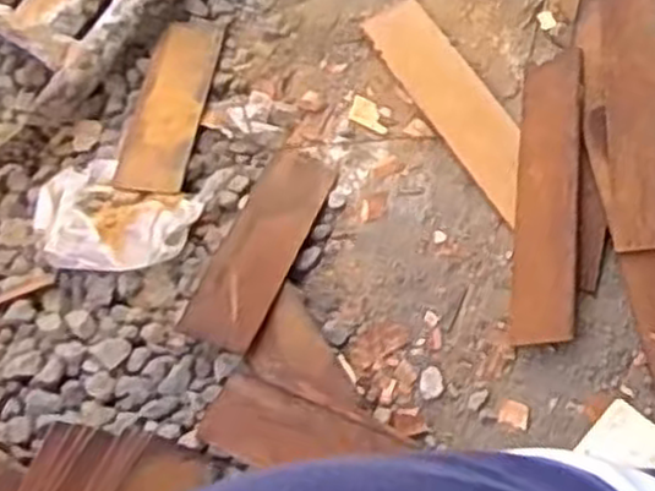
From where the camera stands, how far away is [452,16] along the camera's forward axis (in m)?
1.14

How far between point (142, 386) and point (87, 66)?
39.3cm

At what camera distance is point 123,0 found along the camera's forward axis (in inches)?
46.38

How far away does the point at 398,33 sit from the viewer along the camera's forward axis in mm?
1147

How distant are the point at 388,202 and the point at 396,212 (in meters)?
0.01

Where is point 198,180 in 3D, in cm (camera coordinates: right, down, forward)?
(-14.0, -7.8, 112.1)

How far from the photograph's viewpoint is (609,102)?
0.96 m

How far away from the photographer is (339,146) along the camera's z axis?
43.42 inches

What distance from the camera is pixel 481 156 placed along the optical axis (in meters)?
1.04

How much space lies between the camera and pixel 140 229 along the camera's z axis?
1.08 m

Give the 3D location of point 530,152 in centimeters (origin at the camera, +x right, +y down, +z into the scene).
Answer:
(23.1, -10.6, 99.9)

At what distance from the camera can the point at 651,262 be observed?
0.89 metres

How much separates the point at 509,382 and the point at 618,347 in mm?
120

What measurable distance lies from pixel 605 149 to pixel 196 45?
0.54 m

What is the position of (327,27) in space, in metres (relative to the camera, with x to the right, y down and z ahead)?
(0.006, -0.281, 1.180)

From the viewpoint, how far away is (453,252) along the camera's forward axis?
1006 mm
